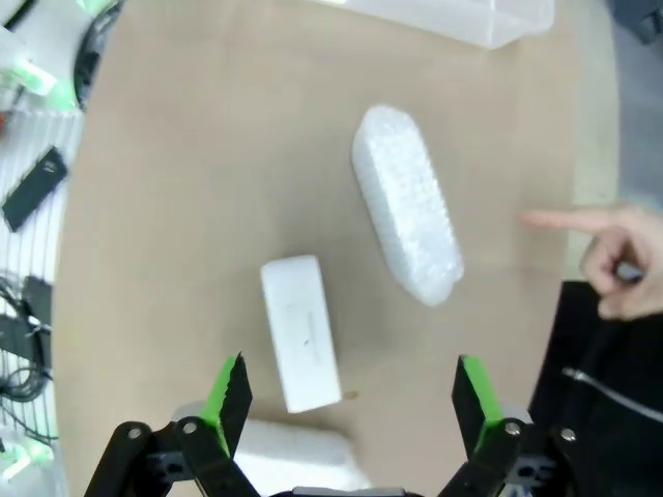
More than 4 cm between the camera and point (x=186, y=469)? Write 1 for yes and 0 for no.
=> 1
